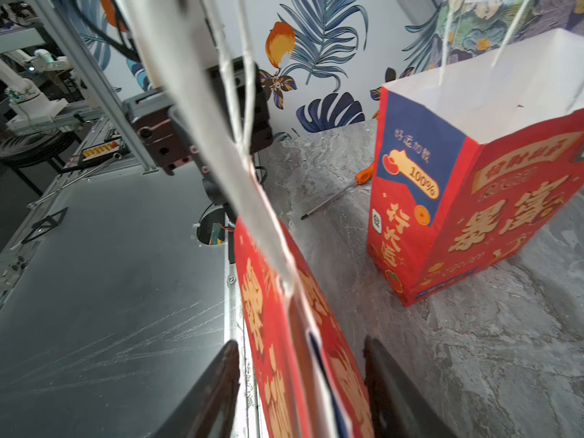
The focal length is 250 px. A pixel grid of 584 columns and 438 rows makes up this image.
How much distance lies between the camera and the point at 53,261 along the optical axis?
1.730ft

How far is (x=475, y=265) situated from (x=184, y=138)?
38.8 centimetres

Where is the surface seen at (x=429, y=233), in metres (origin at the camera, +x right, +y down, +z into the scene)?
(0.141, 0.014, 0.244)

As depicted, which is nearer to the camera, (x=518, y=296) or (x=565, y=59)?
(x=565, y=59)

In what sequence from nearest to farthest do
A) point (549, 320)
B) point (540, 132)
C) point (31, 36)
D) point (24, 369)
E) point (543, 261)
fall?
point (540, 132)
point (549, 320)
point (543, 261)
point (24, 369)
point (31, 36)

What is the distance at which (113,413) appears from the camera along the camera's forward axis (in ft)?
1.103

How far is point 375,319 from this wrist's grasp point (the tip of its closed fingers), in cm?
29.8

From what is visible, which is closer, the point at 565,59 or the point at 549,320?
the point at 565,59

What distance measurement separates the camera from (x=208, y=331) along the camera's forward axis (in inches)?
15.09

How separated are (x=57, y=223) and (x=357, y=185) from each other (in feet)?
2.303

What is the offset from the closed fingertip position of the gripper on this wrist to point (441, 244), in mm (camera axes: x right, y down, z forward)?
(152, -24, 154)

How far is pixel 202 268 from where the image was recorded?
0.459 metres

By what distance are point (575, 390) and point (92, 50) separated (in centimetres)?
96.1

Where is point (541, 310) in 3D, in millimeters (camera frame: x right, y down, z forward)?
(346, 118, 324)

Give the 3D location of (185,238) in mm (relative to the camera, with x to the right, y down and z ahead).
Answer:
(-217, 36, 512)

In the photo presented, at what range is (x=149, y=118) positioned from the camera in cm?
17.7

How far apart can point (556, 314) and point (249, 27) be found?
73.9 centimetres

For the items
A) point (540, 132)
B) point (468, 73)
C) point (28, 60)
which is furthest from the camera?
point (28, 60)

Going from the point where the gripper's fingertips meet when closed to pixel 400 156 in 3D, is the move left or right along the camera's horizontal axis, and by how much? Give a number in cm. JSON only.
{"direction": "right", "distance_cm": 10.5}

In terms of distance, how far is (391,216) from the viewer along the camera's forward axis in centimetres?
29.8

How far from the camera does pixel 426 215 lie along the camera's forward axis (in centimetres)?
23.7

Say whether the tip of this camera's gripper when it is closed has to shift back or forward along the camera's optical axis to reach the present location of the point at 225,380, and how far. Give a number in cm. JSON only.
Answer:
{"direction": "back", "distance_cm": 1.7}

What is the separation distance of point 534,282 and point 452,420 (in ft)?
0.755

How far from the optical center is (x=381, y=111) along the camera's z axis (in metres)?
0.242

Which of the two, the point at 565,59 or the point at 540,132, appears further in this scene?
the point at 565,59

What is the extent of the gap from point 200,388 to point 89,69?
71.3 cm

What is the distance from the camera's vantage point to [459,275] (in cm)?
34.1
